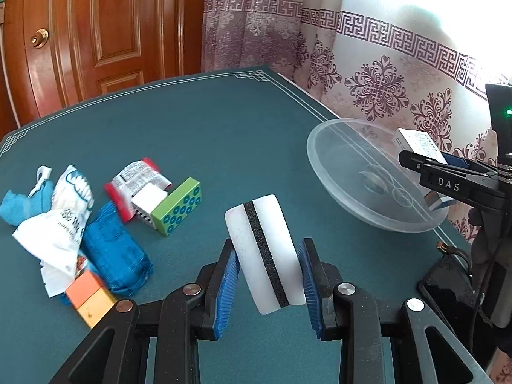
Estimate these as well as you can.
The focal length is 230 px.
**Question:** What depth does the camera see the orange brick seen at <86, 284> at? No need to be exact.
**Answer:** The depth is 13 cm.

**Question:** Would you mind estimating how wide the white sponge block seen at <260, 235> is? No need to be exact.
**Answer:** About 3 cm.

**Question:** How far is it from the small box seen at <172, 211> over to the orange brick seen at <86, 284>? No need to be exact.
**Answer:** Looks like 11 cm.

